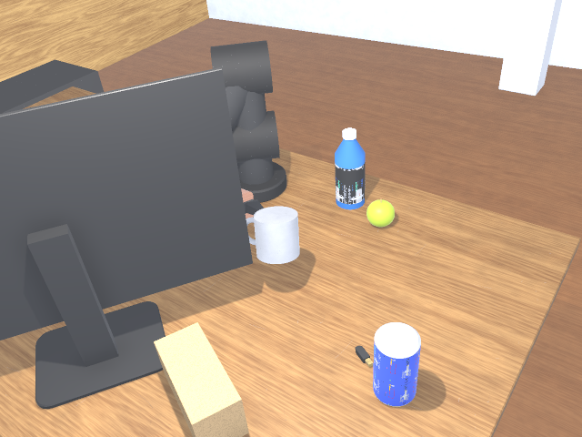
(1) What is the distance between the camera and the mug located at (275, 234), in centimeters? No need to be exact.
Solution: 94 centimetres
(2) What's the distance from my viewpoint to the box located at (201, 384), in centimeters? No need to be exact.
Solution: 78 centimetres
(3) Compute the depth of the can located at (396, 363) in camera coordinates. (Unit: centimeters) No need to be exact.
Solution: 76 centimetres
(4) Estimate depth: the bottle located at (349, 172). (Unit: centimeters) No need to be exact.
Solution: 117 centimetres
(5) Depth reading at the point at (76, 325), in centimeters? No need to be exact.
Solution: 87 centimetres
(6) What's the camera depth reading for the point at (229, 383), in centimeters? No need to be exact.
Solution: 78 centimetres
